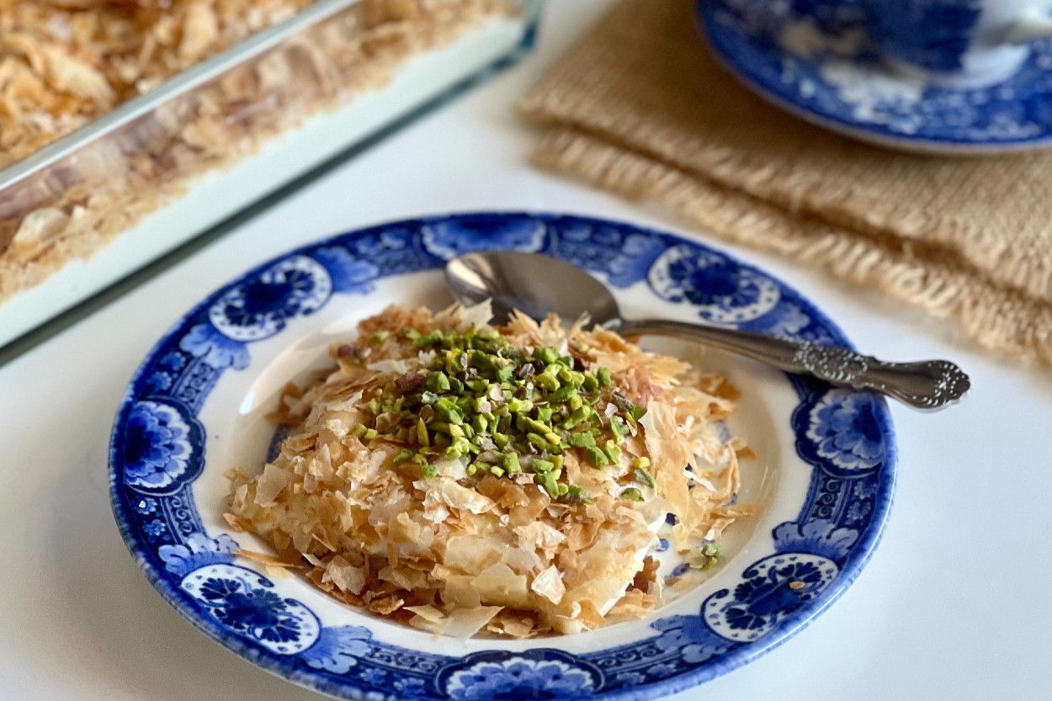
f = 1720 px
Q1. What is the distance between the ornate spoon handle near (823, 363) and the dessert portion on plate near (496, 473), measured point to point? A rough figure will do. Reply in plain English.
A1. The actual distance between the ornate spoon handle near (823, 363) and the dessert portion on plate near (496, 473) is close to 9 cm.

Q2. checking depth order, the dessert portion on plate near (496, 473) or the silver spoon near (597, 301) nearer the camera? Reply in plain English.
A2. Out of the dessert portion on plate near (496, 473) and the silver spoon near (597, 301), closest to the camera is the dessert portion on plate.

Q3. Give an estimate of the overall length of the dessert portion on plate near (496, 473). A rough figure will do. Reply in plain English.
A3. Physically, the dessert portion on plate near (496, 473) is about 11 cm in length.

